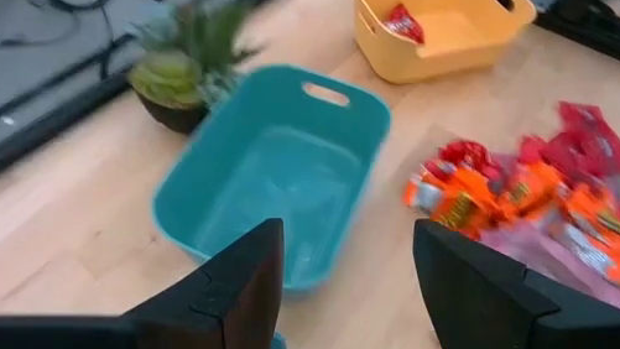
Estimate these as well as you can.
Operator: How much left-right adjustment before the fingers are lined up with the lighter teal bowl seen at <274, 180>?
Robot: 5.1 cm left
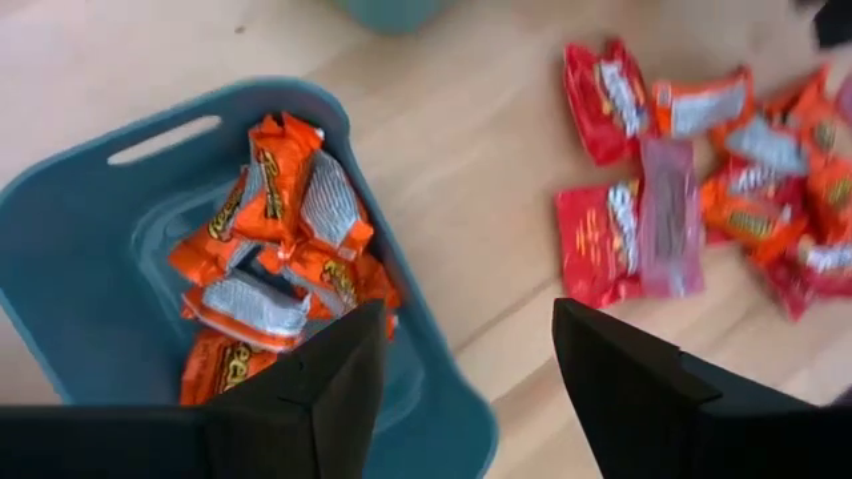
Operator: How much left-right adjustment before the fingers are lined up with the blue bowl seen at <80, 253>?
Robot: 16.9 cm left
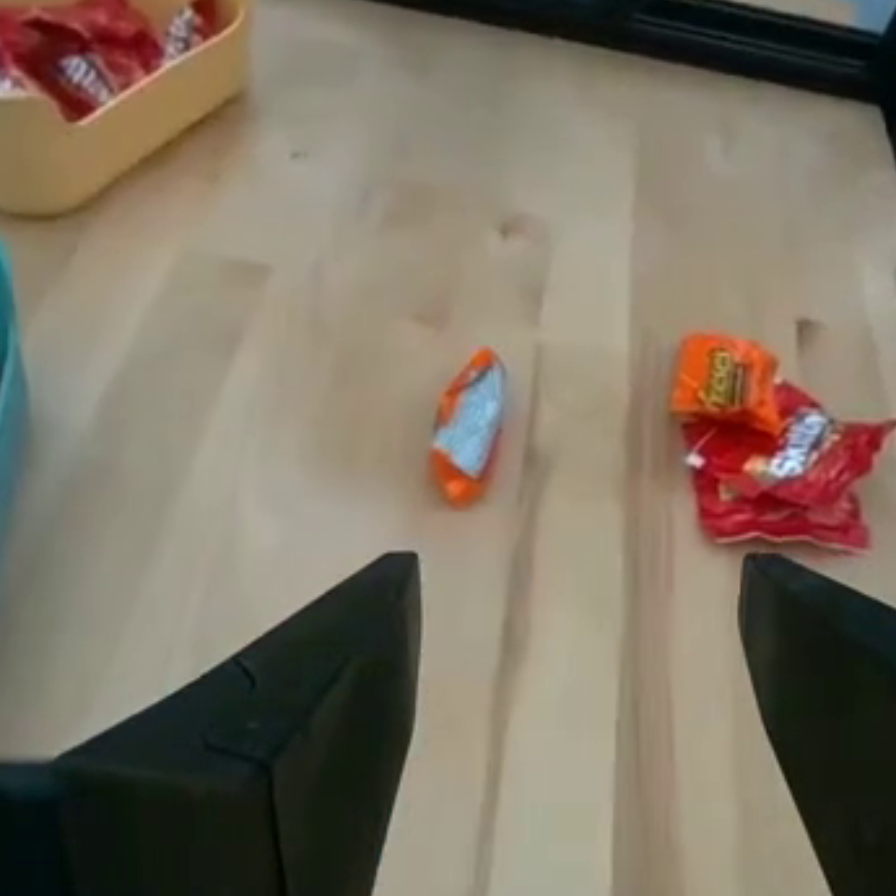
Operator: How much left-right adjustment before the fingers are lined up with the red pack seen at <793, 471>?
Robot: 11.2 cm right
